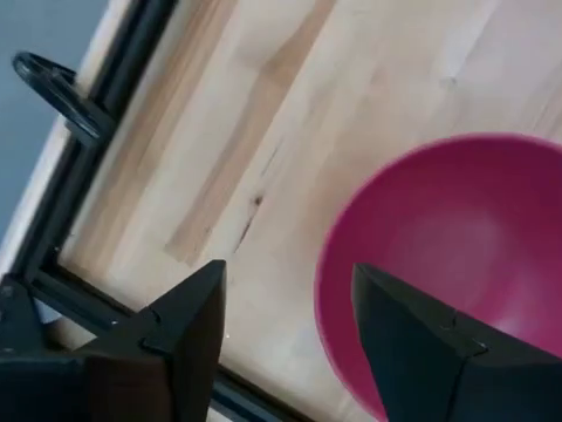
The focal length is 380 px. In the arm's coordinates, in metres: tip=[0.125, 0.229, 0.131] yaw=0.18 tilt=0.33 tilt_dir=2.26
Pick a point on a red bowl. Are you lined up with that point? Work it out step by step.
Red bowl: at (491, 217)
Spot straight below the gripper: (314, 231)
Gap right in the picture ≈ 0.096 m
Gap up in the picture ≈ 0.012 m
Picture right, in the arm's axes = (cos(yaw), sin(yaw)) = (cos(0.18), sin(0.18)) = (0.984, 0.179)
Picture up, in the arm's axes = (-sin(yaw), cos(yaw)) = (-0.179, 0.984)
Move = gap right × picture right + gap up × picture up = 0.096 × (0.984, 0.179) + 0.012 × (-0.179, 0.984) = (0.092, 0.029) m
Target = tip + move = (0.125, 0.229) + (0.092, 0.029) = (0.217, 0.258) m
Length of the move = √(0.092² + 0.029²) = 0.096 m
Lined up (within 0.02 m)? 0.096 ≥ 0.02, so no
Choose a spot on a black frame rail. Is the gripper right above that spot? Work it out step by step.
Black frame rail: at (39, 279)
Spot straight below the gripper: (314, 231)
Gap right in the picture ≈ -0.194 m
Gap up in the picture ≈ -0.036 m
Picture right, in the arm's axes = (cos(yaw), sin(yaw)) = (cos(0.18), sin(0.18)) = (0.984, 0.179)
Picture up, in the arm's axes = (-sin(yaw), cos(yaw)) = (-0.179, 0.984)
Move = gap right × picture right + gap up × picture up = -0.194 × (0.984, 0.179) + (-0.036) × (-0.179, 0.984) = (-0.184, -0.070) m
Target = tip + move = (0.125, 0.229) + (-0.184, -0.070) = (-0.059, 0.159) m
Length of the move = √((-0.184)² + (-0.070)²) = 0.197 m
Lined up (within 0.02 m)? 0.197 ≥ 0.02, so no
